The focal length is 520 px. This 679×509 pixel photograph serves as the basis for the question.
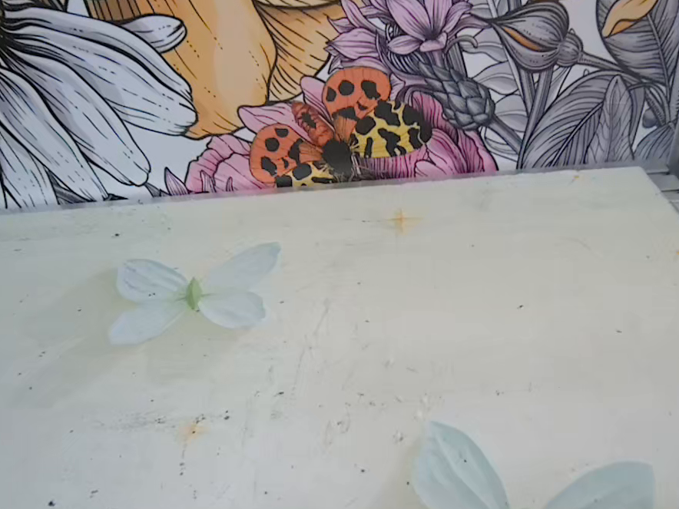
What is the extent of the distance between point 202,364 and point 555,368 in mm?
189

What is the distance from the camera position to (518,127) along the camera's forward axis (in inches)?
17.27

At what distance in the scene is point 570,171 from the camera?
1.319ft

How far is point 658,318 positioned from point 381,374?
160 mm

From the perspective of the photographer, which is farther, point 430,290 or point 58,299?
point 58,299

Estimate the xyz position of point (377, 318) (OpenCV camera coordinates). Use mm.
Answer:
(24, 36, 300)

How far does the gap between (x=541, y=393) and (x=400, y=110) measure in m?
0.269

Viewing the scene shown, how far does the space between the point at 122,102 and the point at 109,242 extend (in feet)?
0.363

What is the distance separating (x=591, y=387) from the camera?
0.234 metres

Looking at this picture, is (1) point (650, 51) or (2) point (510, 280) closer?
(2) point (510, 280)

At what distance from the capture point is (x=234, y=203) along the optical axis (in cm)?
42.8

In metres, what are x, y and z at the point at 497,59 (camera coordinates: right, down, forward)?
(0.127, -0.141, 0.411)

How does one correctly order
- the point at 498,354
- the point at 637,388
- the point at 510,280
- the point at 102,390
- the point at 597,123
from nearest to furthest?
the point at 637,388 → the point at 498,354 → the point at 102,390 → the point at 510,280 → the point at 597,123

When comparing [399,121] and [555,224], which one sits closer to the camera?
[555,224]

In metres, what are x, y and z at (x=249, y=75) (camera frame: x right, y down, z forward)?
(-0.062, -0.123, 0.434)

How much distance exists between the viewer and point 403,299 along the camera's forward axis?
31.0 cm

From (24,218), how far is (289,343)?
10.42 inches

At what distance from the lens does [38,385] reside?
30.0cm

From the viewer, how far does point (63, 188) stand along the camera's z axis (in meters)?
0.493

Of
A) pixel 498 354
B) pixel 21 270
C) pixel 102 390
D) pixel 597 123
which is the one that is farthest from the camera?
pixel 597 123

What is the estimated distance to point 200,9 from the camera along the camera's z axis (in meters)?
0.412

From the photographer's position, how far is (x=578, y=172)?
0.400m

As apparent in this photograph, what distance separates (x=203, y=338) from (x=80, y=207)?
9.67 inches
